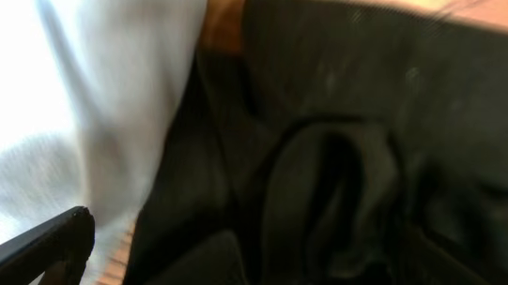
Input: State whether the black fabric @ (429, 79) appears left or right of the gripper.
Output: Right
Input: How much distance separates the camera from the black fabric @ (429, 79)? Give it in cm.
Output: 10.4 cm
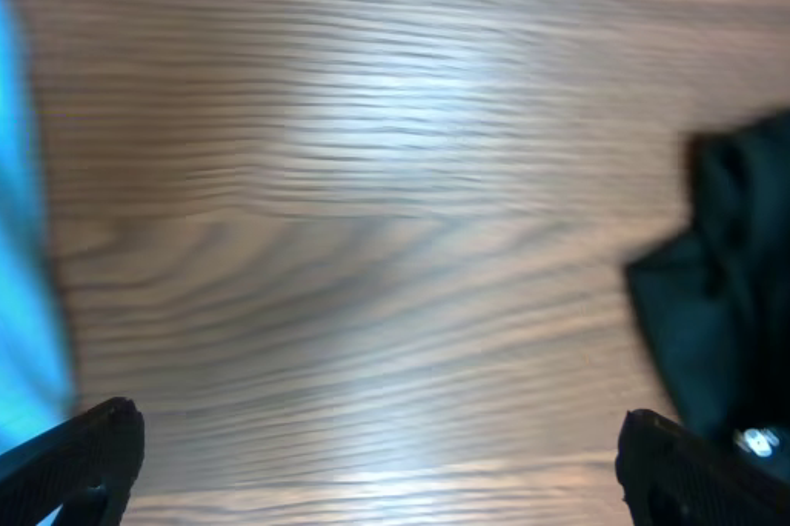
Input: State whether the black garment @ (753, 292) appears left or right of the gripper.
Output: Right
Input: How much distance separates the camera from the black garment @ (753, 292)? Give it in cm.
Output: 22.1 cm
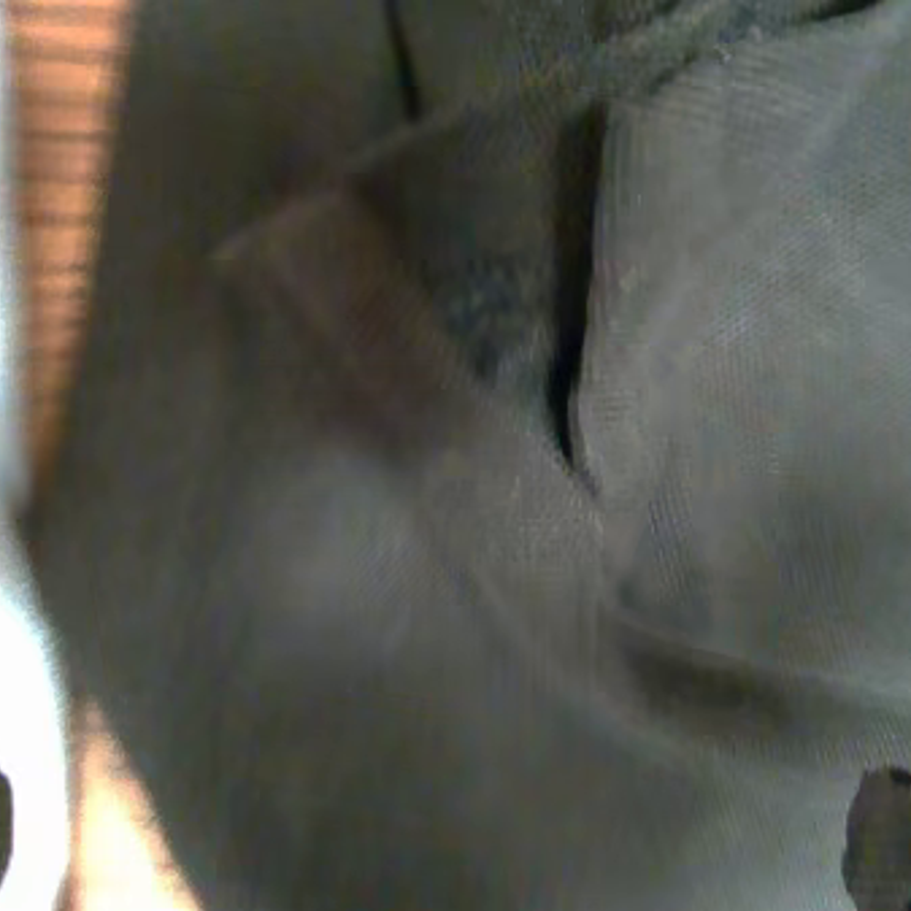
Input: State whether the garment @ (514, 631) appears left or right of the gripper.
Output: Right
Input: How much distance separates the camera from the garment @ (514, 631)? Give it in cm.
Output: 12.0 cm
